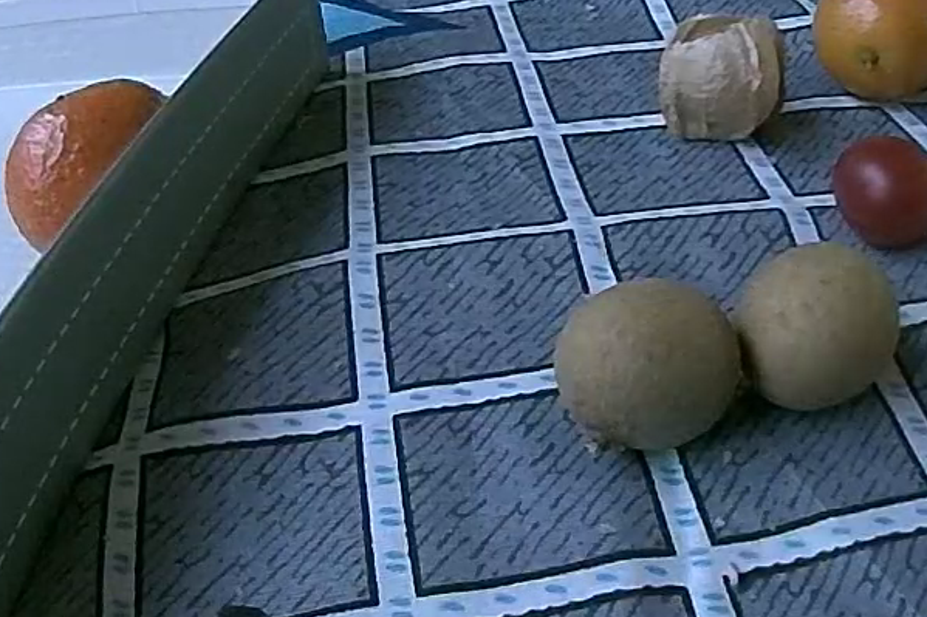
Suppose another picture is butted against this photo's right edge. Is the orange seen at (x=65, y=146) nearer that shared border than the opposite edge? no
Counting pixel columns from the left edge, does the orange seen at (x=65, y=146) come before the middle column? yes
